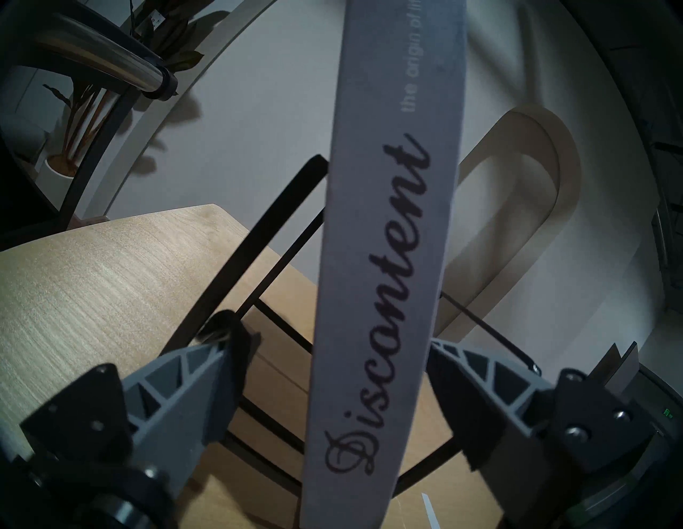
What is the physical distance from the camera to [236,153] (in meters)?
1.312

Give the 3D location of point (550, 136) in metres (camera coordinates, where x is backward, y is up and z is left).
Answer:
(-1.411, 0.818, -1.358)

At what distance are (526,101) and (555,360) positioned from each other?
1.793 m

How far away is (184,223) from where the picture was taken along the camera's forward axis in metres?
0.294

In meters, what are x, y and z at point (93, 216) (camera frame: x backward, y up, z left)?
(-1.218, 0.266, 1.351)

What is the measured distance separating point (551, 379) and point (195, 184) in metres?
3.187

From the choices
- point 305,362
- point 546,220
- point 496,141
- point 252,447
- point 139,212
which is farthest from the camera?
point 546,220

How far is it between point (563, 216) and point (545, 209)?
14.5cm

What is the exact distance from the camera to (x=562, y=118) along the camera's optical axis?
123.5 cm

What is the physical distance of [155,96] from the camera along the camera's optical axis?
0.715ft

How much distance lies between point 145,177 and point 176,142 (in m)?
0.260

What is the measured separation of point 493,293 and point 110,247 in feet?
5.957

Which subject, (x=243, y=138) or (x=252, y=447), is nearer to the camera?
(x=252, y=447)

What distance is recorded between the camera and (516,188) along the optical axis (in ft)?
4.979

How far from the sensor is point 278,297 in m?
0.321

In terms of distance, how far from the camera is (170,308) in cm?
17.7

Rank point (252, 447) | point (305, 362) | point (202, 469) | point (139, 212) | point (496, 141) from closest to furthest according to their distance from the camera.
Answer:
point (202, 469)
point (252, 447)
point (305, 362)
point (139, 212)
point (496, 141)

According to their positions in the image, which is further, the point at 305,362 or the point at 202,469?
the point at 305,362

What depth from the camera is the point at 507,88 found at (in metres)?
1.167

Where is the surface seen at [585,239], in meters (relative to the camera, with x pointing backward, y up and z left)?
(-1.462, 0.165, -1.642)

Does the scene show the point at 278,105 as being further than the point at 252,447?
Yes

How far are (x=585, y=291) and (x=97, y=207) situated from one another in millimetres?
3137

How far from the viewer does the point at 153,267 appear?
196 millimetres
